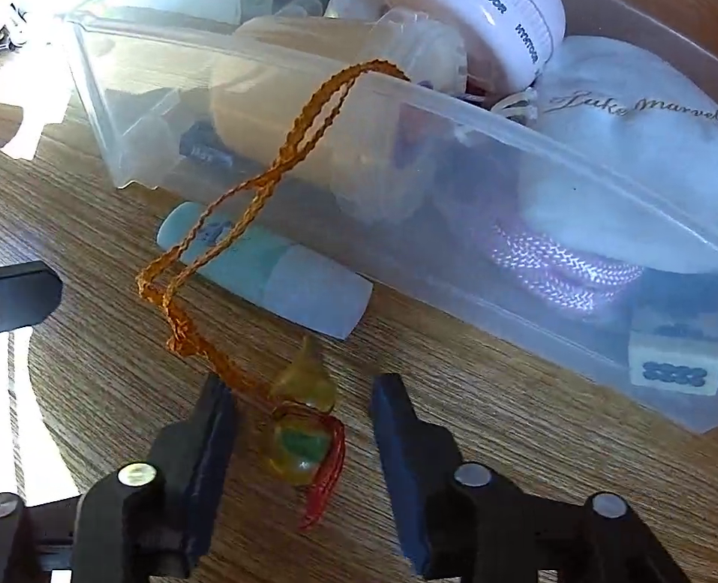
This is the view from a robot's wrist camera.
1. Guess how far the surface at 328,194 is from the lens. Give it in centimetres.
12.1
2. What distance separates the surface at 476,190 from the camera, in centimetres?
9.9
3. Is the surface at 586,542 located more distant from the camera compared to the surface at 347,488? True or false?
False.
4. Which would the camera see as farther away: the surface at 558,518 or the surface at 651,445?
surface at 651,445
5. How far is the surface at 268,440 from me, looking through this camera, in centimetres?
11.3
